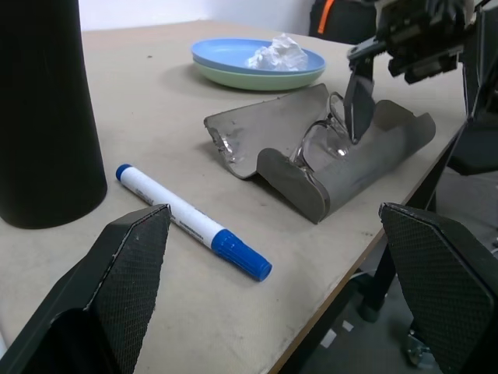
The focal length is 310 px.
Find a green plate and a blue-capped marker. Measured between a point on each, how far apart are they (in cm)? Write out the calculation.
Green plate: pixel (251, 82), depth ~ 35.5 cm
Blue-capped marker: pixel (210, 233), depth ~ 15.4 cm
Offset in the image plane ~ 14.8 cm
Depth offset = 35.5 - 15.4 = 20.1 cm
Total distance = sqrt(offset in the image plane**2 + depth offset**2) = sqrt(14.8**2 + 20.1**2) = 25.0 cm
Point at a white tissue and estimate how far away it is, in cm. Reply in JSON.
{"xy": [284, 56], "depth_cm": 38.6}
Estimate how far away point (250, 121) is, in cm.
23.9
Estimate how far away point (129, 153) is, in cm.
23.6
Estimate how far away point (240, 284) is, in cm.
14.2
